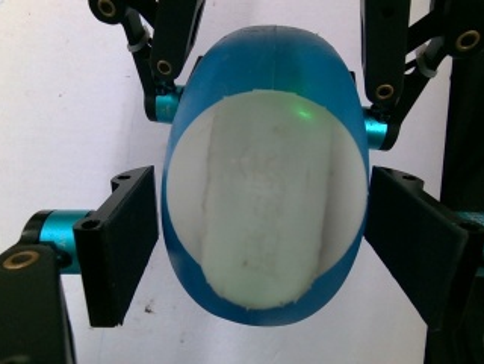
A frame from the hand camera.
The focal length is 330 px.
Quick one: depth of the spot at pixel column 164, row 341? [centimetres] Number only. Answer: 30.5
I want to know how far the spot at pixel column 123, row 56 is from the camera. [centimetres] Number only. Answer: 32.6
Which is more close to camera, the spot at pixel column 80, row 249 or the spot at pixel column 386, row 207? Answer: spot at pixel column 80, row 249
What's the distance to the spot at pixel column 418, row 135 from the camera position? [centimetres] Number only. Answer: 31.6
